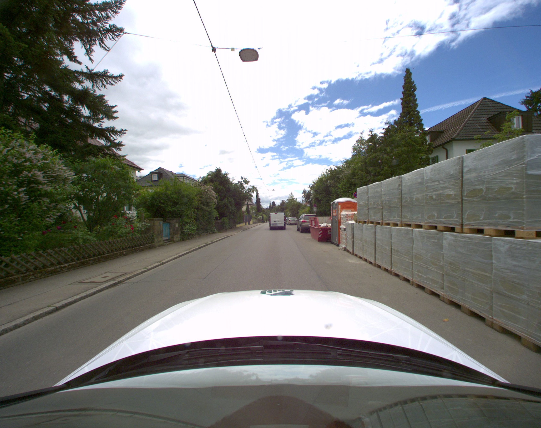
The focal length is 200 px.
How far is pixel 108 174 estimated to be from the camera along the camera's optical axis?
24.7ft

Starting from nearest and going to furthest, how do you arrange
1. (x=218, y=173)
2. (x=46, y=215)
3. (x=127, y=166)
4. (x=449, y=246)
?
(x=449, y=246) < (x=46, y=215) < (x=127, y=166) < (x=218, y=173)

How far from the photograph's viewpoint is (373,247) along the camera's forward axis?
600 cm

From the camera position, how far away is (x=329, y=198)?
20.3 metres

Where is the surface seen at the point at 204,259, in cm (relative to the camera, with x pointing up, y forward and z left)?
(-171, 751, 260)

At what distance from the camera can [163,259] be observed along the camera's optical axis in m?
7.44

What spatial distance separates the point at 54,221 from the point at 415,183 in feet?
30.2

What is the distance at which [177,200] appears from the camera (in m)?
11.9

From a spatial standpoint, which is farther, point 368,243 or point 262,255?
point 262,255

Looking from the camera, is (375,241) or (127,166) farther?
(127,166)

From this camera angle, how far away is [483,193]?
111 inches

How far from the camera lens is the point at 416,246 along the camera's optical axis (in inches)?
167

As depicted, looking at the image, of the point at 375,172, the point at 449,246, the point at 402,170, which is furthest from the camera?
the point at 375,172

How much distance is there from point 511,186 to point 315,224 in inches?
379

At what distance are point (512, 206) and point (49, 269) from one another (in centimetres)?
927

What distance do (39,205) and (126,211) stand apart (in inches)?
175

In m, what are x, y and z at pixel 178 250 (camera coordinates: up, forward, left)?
(-1.68, 9.05, 4.27)

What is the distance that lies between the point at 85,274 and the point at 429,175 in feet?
28.1

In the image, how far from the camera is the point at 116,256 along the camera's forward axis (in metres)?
7.43

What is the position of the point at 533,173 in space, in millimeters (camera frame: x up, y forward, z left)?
(468, 2420, -3097)

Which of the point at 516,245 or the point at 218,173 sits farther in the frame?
the point at 218,173

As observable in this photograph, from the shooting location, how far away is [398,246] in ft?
15.9

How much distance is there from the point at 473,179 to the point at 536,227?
2.86 feet
